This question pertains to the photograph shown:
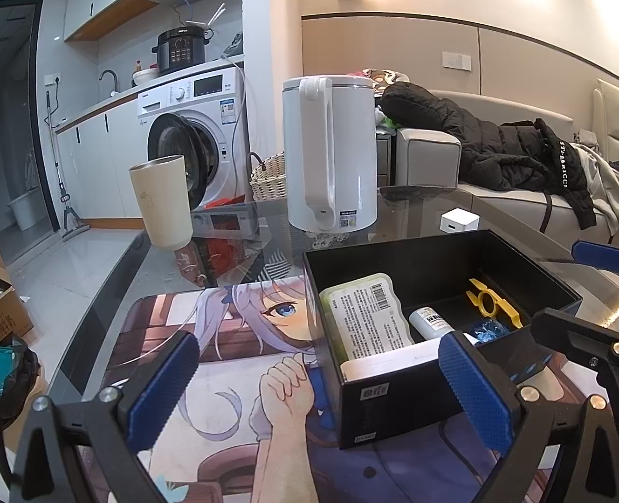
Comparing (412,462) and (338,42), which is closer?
(412,462)

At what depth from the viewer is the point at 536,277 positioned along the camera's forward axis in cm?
16.8

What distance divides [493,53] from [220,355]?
1860 millimetres

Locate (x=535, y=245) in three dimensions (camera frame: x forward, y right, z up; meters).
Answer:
(0.345, 0.353, 0.009)

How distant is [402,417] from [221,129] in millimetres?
1251

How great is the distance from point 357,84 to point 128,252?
423 mm

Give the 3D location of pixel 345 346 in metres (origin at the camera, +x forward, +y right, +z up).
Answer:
(0.168, 0.022, -0.058)

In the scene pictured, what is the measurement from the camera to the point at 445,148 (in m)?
0.78

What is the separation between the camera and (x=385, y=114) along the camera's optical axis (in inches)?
42.05

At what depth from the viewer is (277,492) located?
0.12 meters

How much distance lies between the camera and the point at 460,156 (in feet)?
2.61

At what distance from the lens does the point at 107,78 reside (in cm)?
162.0

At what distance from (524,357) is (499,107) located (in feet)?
5.24

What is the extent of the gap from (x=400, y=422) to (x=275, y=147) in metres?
1.15

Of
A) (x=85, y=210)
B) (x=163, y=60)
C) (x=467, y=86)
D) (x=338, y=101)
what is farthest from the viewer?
(x=85, y=210)

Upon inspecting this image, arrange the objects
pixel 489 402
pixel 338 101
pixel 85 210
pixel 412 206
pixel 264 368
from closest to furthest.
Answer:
pixel 489 402 → pixel 264 368 → pixel 338 101 → pixel 412 206 → pixel 85 210

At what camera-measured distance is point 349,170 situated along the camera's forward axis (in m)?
0.38

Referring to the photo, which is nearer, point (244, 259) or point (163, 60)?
point (244, 259)

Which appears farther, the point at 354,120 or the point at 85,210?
the point at 85,210

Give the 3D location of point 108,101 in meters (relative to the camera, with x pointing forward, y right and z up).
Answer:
(1.236, -1.223, 0.895)

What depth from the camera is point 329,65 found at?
136.9 cm

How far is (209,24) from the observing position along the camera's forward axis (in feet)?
3.57

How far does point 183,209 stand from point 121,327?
7.89 inches
